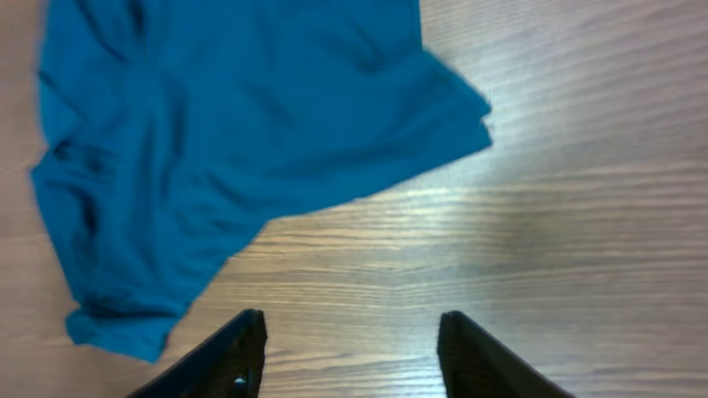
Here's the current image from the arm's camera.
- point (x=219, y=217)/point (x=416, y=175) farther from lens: point (x=219, y=217)
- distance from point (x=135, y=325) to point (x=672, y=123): 23.2 inches
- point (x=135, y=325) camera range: 17.9 inches
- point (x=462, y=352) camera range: 3.0 inches
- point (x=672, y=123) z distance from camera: 10.4 inches
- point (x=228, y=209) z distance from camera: 15.7 inches
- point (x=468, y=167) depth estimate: 12.5 inches
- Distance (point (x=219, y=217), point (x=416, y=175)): 8.9 inches
